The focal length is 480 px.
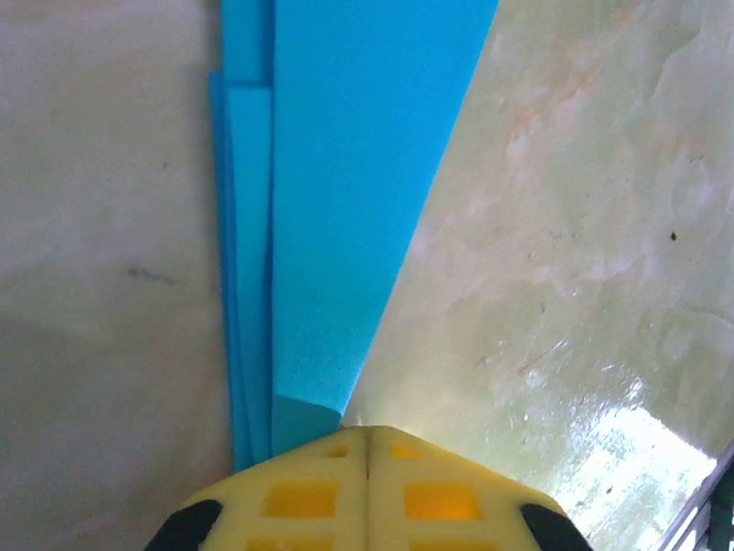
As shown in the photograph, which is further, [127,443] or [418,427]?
[418,427]

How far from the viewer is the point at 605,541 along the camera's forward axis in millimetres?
186

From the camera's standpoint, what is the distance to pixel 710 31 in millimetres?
134

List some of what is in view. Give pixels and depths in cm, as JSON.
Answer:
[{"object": "stacked blue layers", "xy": [339, 165], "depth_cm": 7.6}]

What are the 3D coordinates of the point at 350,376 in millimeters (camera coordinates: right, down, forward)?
(-3, 18, 86)

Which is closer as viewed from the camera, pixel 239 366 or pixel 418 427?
pixel 239 366

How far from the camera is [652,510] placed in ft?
0.689

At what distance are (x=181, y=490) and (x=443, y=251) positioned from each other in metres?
0.062

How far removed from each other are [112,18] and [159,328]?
3.9 cm

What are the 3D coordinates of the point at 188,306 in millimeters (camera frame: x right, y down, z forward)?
(-25, 4, 67)

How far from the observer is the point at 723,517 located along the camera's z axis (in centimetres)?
27.1

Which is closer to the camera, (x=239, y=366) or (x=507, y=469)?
(x=239, y=366)

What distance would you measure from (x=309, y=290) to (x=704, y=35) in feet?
0.446

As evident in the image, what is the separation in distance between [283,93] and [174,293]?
32 millimetres

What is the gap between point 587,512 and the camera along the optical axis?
0.169 m

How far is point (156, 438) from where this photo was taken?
69mm

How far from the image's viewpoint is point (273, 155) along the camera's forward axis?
70 mm

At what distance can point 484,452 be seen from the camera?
4.75 inches
